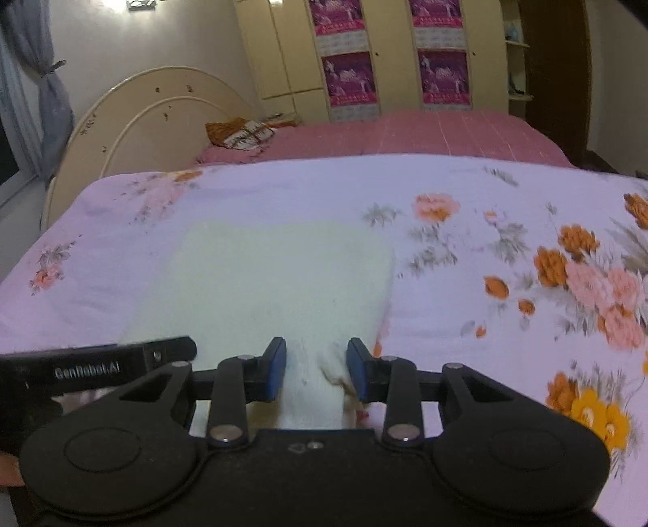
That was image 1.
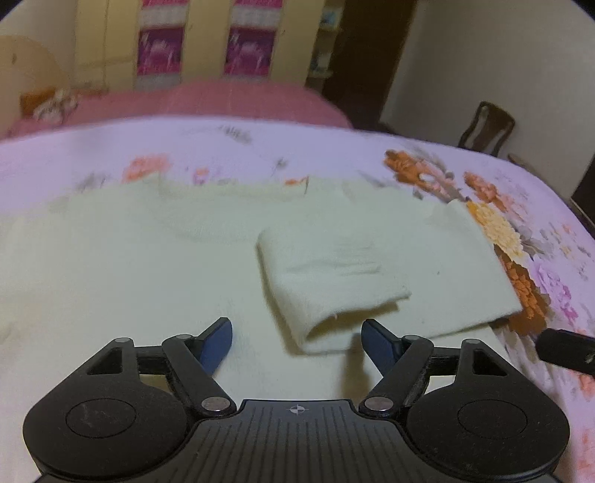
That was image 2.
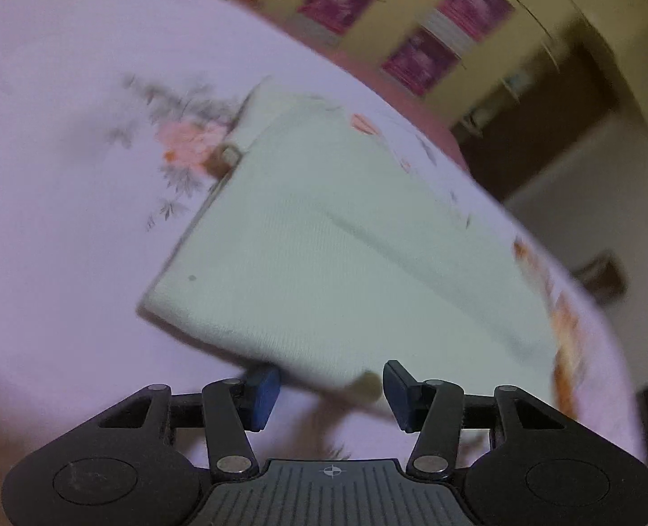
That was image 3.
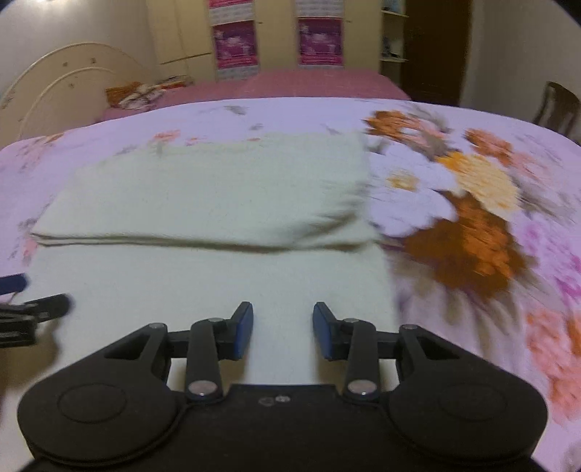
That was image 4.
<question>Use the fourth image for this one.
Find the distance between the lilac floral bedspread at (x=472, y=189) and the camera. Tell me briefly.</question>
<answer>The depth is 234 mm.</answer>
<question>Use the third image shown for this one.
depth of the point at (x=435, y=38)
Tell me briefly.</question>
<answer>That's 1907 mm.</answer>
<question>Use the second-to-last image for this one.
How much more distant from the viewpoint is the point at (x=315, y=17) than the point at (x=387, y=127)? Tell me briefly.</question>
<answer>Roughly 1480 mm.</answer>
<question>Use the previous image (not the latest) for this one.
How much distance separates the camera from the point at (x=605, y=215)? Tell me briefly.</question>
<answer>Estimated at 2092 mm.</answer>
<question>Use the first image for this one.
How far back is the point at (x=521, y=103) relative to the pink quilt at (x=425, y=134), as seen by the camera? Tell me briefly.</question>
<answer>It's 698 mm deeper.</answer>
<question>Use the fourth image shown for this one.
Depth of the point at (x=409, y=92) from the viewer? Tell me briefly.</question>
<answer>Roughly 2371 mm.</answer>
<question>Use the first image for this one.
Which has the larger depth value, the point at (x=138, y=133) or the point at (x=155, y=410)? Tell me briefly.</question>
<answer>The point at (x=138, y=133) is the more distant one.</answer>
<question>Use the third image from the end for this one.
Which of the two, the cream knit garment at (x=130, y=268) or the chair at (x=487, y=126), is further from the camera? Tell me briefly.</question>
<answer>The chair is the farther one.</answer>
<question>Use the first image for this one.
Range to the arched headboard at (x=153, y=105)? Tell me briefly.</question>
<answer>Roughly 1142 mm from the viewpoint.</answer>
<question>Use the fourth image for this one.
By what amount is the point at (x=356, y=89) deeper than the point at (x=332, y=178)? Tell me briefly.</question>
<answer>The point at (x=356, y=89) sits 1021 mm further back.</answer>
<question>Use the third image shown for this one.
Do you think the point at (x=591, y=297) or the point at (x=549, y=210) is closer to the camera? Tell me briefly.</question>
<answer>The point at (x=591, y=297) is closer.</answer>
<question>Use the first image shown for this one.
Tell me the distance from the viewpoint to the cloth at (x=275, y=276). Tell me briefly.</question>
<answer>Close to 222 mm.</answer>
